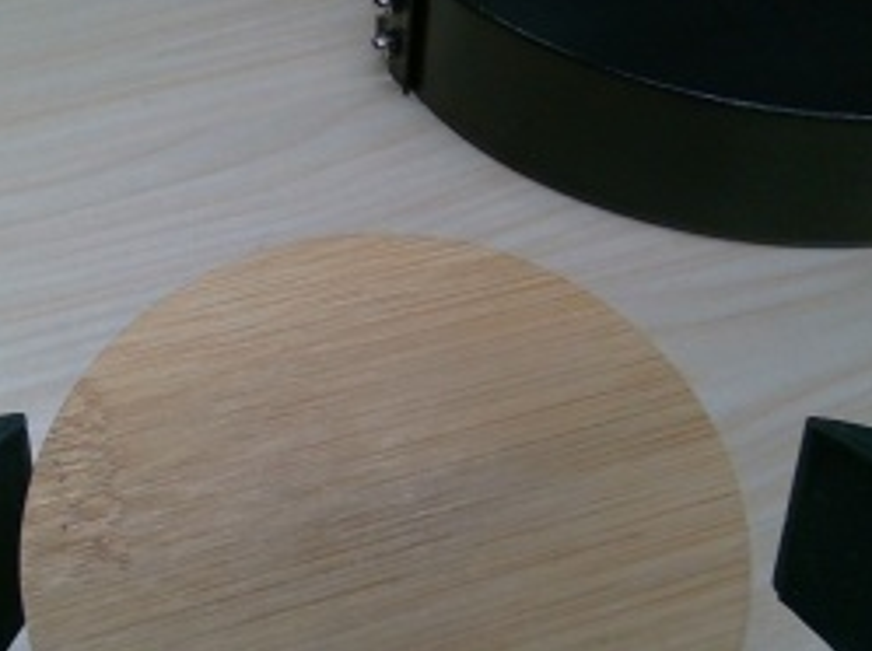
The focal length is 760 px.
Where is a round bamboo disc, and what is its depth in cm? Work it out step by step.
Location: (386, 530)
Edge pixels: (26, 528), (744, 528)
Size in pixels = 744 - 26 = 718 px
Actual size: about 7.0 cm
Distance from the camera = focal length * actual size / size in pixels = 760 * 7.0 / 718 = 7.4 cm
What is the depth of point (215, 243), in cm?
21.7
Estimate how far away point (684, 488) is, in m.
0.075
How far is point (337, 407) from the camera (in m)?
0.082
